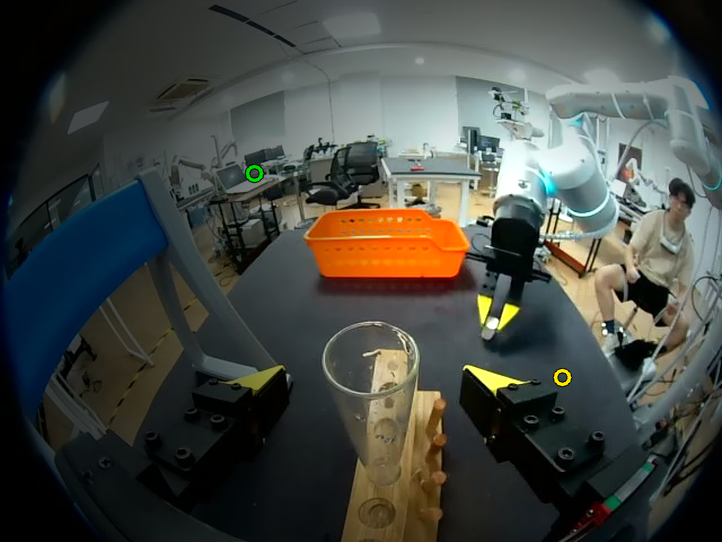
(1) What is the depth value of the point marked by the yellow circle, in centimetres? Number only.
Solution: 22.7
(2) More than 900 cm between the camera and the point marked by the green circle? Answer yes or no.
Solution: no
